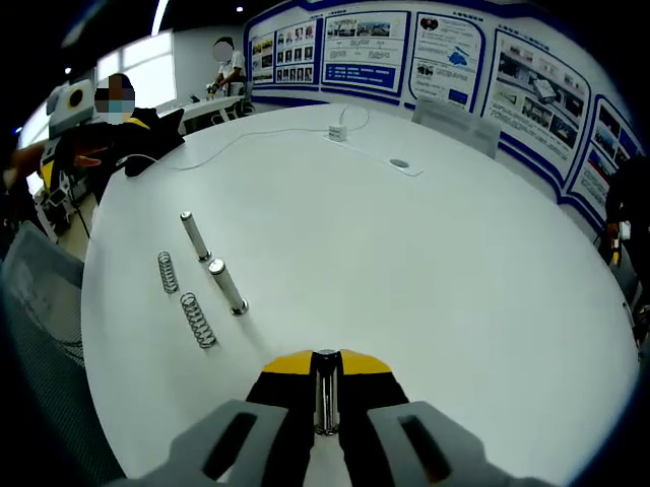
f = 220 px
- foreground pick, point column 320, row 336 vs point column 310, row 146: point column 320, row 336
- depth of point column 485, row 131: 26.0 in
- sensor-to-point column 390, row 292 distance: 7.4 in
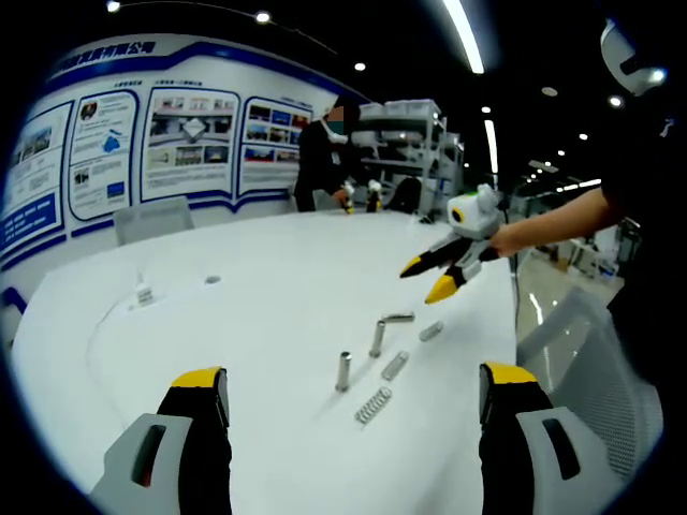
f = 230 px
- foreground pick, point column 444, row 363 vs point column 369, row 222: point column 444, row 363
- depth of point column 375, row 118: 92.6 in
- sensor-to-point column 233, row 323 distance: 13.0 in
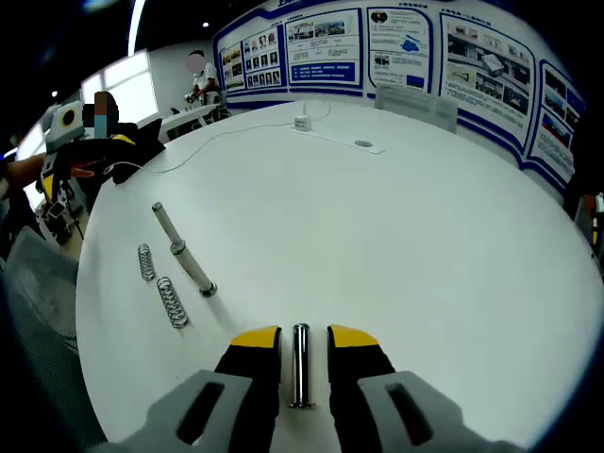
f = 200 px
- foreground pick, point column 276, row 92 vs point column 326, row 382: point column 326, row 382
- depth of point column 180, row 187: 11.6 in
- sensor-to-point column 173, row 355 distance: 4.3 in
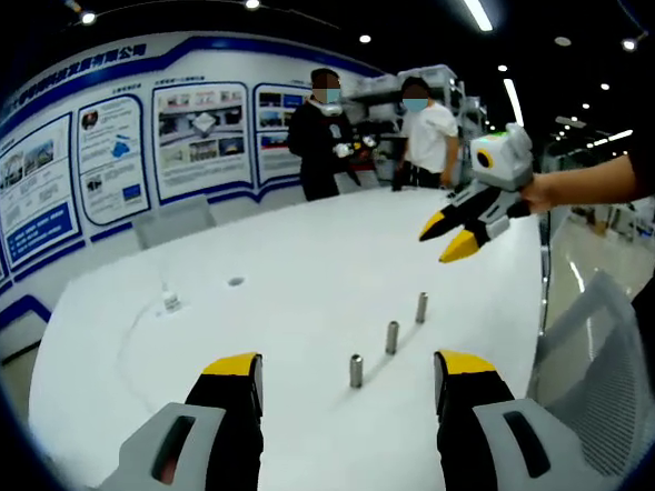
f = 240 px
- foreground pick, point column 211, row 352 vs point column 229, row 216: point column 211, row 352
- depth of point column 252, row 342: 13.8 in
- sensor-to-point column 264, row 310 distance: 17.0 in
